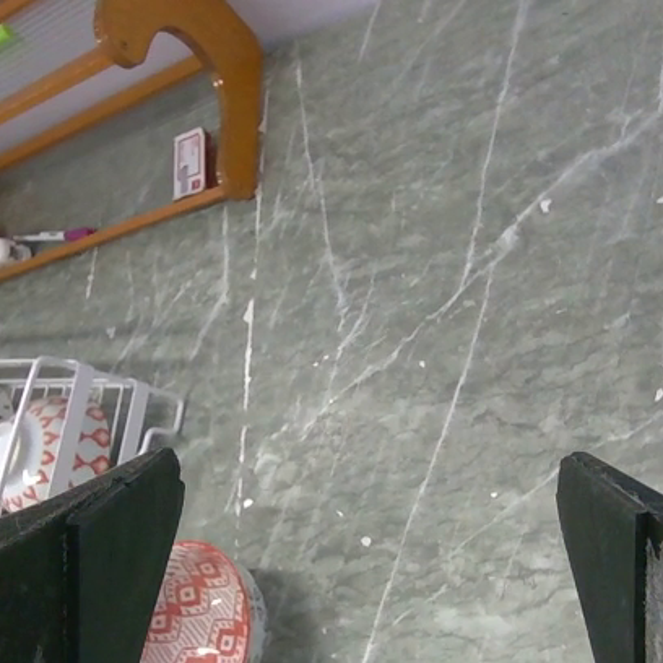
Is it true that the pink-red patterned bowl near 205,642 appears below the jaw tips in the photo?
Yes.

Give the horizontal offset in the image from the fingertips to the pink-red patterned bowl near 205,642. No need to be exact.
Left by 12cm.

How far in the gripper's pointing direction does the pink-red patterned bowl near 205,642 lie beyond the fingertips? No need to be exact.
Approximately 5cm.

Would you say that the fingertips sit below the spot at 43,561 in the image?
No.

